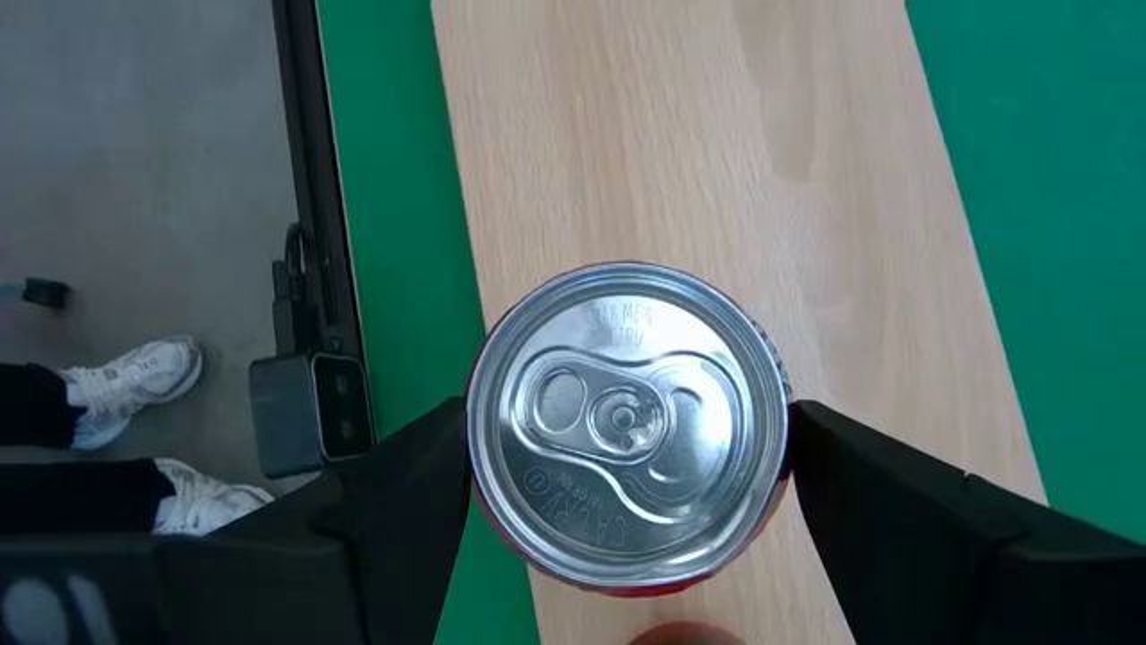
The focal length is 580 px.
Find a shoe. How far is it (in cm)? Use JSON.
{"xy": [149, 377], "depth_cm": 94.5}
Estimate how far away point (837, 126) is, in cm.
23.5
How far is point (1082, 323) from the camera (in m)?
0.27
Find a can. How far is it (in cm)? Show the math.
Position in the image: (631, 393)
Edge pixels: (628, 264), (628, 595)
Size in the image = 595 − 264 = 331 px
Actual size ≈ 5.7 cm
Depth = focal length × actual size ÷ size in the image = 580 × 5.7 ÷ 331 = 10.0 cm
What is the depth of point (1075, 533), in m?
0.06
